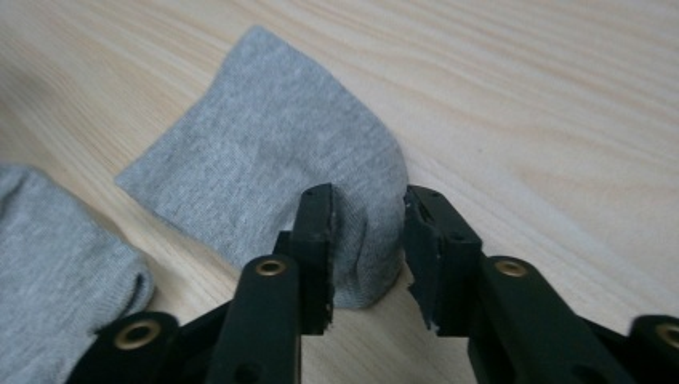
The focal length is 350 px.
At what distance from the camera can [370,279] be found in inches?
3.55

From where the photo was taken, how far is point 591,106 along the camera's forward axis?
13.4 centimetres

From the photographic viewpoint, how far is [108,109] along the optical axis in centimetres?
16.1

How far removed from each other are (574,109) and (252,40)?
127mm

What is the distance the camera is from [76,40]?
185 mm

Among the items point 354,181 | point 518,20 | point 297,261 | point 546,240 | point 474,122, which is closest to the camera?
point 297,261

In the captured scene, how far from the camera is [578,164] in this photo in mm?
124

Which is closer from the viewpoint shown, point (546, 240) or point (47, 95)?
point (546, 240)

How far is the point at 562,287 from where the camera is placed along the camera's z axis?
108 millimetres

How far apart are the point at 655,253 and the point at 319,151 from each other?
0.110 metres

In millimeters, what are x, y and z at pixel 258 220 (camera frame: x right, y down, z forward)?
(-22, 8, 96)

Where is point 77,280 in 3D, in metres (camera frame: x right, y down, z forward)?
(-0.090, 0.031, 0.119)

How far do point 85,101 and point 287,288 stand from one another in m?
0.164

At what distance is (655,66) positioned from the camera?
0.454ft

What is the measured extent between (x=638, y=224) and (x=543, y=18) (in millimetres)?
99

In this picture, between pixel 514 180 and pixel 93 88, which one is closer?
pixel 514 180

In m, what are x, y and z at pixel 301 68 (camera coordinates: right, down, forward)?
(-0.013, -0.042, 0.119)

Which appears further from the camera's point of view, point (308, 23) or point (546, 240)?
point (308, 23)

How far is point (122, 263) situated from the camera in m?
0.123

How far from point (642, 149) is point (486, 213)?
2.46 inches

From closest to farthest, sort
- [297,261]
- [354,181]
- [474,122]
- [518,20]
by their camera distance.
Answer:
1. [297,261]
2. [354,181]
3. [474,122]
4. [518,20]

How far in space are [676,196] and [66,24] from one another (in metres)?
0.291

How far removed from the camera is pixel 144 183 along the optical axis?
0.389 feet
